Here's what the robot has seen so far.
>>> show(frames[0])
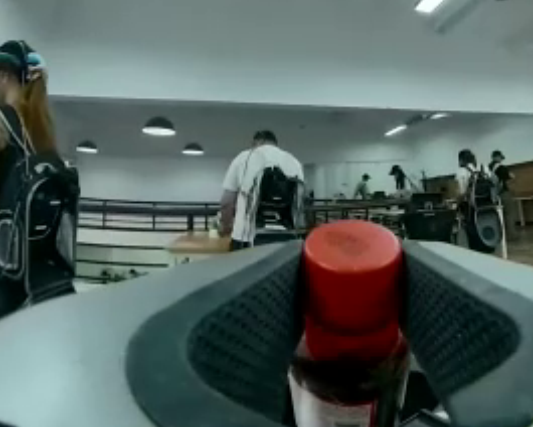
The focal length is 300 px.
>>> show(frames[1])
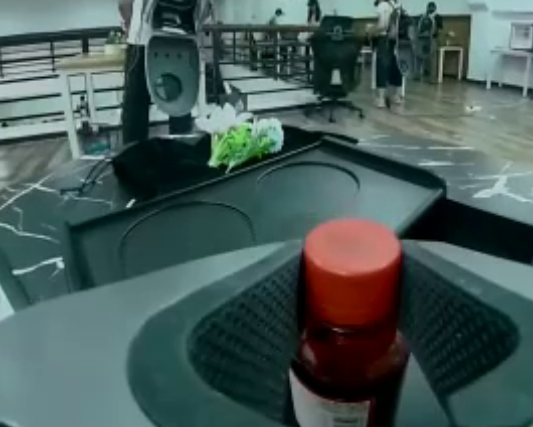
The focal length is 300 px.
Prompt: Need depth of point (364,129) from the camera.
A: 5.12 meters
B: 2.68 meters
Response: B

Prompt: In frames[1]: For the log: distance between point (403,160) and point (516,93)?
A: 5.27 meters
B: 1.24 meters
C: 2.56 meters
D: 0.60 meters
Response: A

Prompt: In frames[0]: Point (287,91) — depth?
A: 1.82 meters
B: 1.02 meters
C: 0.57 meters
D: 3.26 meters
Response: D

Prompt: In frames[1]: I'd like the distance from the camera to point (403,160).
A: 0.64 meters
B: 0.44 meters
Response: B

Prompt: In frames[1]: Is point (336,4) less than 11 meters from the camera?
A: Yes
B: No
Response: A

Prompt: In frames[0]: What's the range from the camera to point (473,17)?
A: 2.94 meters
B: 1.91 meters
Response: A

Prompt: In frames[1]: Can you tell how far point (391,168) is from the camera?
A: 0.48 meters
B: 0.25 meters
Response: B

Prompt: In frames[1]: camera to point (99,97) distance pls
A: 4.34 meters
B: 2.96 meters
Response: B

